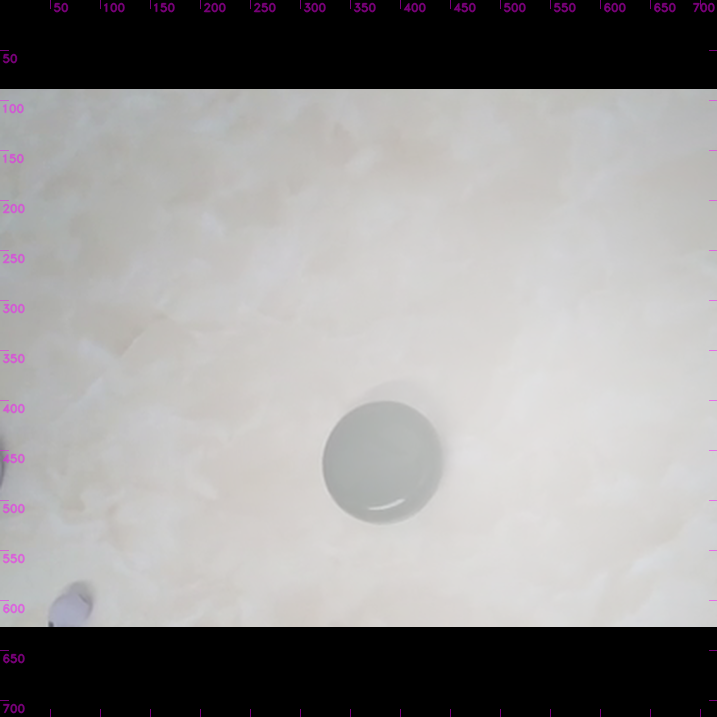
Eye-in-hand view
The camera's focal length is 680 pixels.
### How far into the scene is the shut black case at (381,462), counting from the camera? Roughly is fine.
About 10 inches from the camera.

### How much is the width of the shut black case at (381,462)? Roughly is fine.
Approximately 2 inches.

